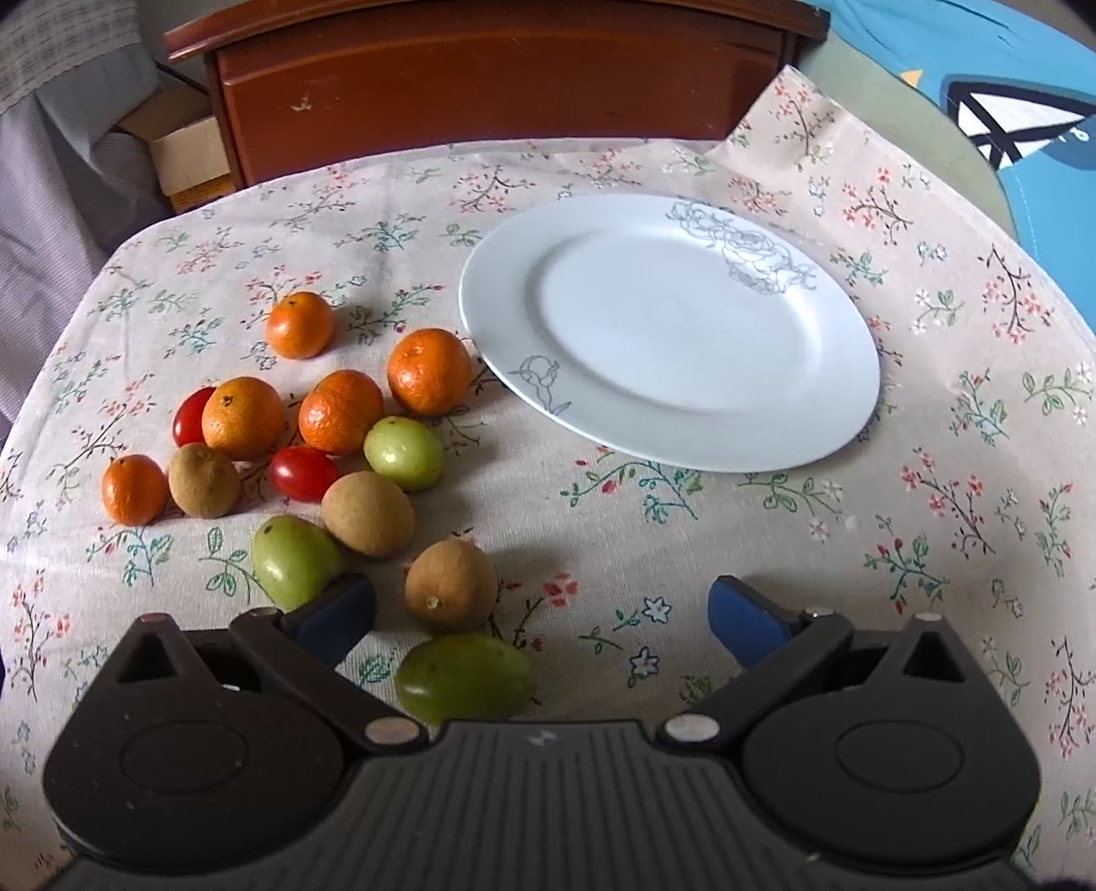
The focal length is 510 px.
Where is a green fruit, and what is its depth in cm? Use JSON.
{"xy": [454, 676], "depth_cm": 11.7}
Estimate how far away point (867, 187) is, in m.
0.249
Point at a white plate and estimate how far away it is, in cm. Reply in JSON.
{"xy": [668, 329], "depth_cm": 22.3}
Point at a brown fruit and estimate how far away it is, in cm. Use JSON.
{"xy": [451, 586], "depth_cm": 13.2}
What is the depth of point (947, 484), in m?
0.178
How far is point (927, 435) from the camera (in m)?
0.194
